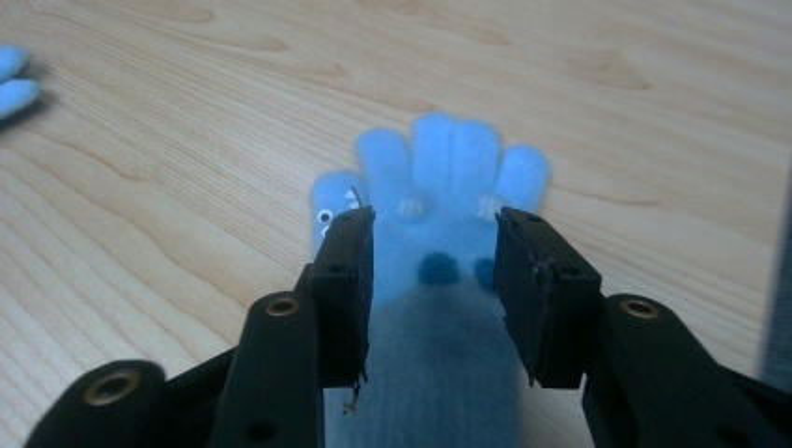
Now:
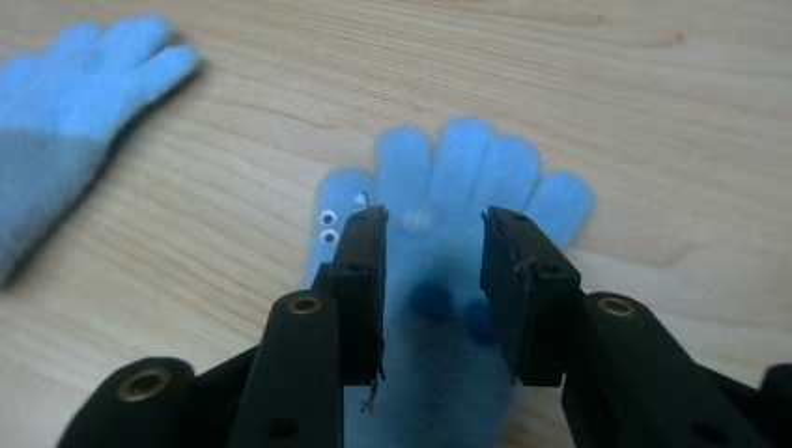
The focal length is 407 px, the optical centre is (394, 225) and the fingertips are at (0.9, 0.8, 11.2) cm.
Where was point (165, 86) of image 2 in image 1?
[2, 114]
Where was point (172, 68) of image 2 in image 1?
[14, 98]
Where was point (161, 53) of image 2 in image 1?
[7, 83]
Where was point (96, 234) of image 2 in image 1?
out of view
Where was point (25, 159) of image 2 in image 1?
out of view
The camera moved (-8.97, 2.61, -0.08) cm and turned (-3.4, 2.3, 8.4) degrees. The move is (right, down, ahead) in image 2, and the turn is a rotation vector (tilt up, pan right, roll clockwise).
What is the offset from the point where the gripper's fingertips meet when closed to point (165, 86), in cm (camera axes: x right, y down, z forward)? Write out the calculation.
Same point in image 1: (2, 114)
Lens distortion: small
With the camera's turn undone = (2, 114) rotated by (3.4, -2.3, -8.4) degrees = (-52, 146)
Parallax in x = -52 − 165 = -217 px
Pixels from centre = -52 − 394 = -446 px
Depth = (focal length × move right − pixels from centre × move ahead) / parallax = (407 × (-8.97) − (-446) × (-0.08)) / (-217) = (-3650.79 − 35.68) / (-217) = -3686.47 / (-217) = 17.0 cm
Right of the camera = (x − centre x) × depth / focal length = (165 − 394) × 17.0 / 407 = -9.6 cm
Down from the camera = (y − centre y) × depth / focal length = (86 − 225) × 17.0 / 407 = -5.8 cm
From the fingertips = (right, down, depth) − fingertips = (-9.6, -5.8, 17.0) − (0.9, 0.8, 11.2) = (-10.5, -6.6, 5.8) cm
Is that point where the fingertips would close? no
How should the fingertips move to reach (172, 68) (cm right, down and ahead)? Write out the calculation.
Same point in image 1: (14, 98)
Lens distortion: small
With the camera's turn undone = (14, 98) rotated by (3.4, -2.3, -8.4) degrees = (-42, 127)
Parallax in x = -42 − 172 = -214 px
Pixels from centre = -42 − 394 = -436 px
Depth = (focal length × move right − pixels from centre × move ahead) / parallax = (407 × (-8.97) − (-436) × (-0.08)) / (-214) = (-3650.79 − 34.88) / (-214) = -3685.67 / (-214) = 17.2 cm
Right of the camera = (x − centre x) × depth / focal length = (172 − 394) × 17.2 / 407 = -9.4 cm
Down from the camera = (y − centre y) × depth / focal length = (68 − 225) × 17.2 / 407 = -6.6 cm
From the fingertips = (right, down, depth) − fingertips = (-9.4, -6.6, 17.2) − (0.9, 0.8, 11.2) = (-10.3, -7.4, 6.0) cm
Is that point where the fingertips would close? no
